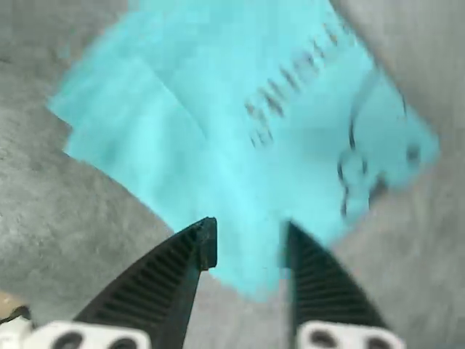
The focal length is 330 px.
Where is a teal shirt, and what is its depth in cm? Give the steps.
Position in the image: (240, 131)
Opposite edges: (141, 200), (348, 24)
Size in pixels = √((348 - 141)² + (200 - 24)²) = 272 px
Physical size ≈ 16.1 cm
Depth = focal length × physical size / size in pixels = 330 × 16.1 / 272 = 19.5 cm
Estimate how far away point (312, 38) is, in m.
0.181
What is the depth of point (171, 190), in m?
0.209
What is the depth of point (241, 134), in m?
0.198
